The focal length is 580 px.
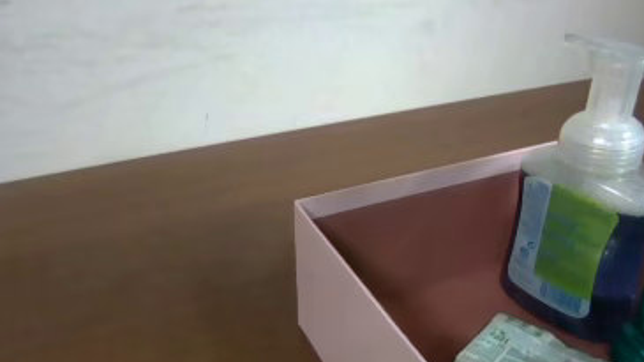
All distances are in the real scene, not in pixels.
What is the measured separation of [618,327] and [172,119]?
459 millimetres

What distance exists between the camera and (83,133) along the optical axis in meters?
0.583

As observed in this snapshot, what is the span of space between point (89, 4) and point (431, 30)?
0.375 m

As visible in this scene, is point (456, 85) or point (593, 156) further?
point (456, 85)

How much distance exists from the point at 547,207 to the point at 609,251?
0.131ft

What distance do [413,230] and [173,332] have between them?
17.1 centimetres

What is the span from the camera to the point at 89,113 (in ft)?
1.895

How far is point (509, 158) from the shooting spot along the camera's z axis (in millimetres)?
380

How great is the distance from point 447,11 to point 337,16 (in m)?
0.136

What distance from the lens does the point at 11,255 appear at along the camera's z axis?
1.491 feet

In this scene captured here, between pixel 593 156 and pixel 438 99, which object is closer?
pixel 593 156

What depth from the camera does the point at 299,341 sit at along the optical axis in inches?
14.14

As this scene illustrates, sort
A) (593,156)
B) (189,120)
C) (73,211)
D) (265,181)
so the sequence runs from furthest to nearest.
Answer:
(189,120), (265,181), (73,211), (593,156)

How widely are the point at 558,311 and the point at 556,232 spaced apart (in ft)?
0.176

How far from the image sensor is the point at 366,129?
0.672m

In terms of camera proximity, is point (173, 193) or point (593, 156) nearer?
point (593, 156)

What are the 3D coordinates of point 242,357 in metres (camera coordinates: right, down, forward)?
(-0.050, 0.110, 0.348)

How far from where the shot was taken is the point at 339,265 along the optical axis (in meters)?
0.281

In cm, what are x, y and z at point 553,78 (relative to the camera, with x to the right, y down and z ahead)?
(30.2, -13.3, 78.9)

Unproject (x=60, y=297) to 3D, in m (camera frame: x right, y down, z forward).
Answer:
(-0.192, 0.085, 0.403)

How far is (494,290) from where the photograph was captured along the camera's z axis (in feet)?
1.303

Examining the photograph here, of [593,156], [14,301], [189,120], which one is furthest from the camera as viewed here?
[189,120]

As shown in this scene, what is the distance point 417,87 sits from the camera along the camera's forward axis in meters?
0.714
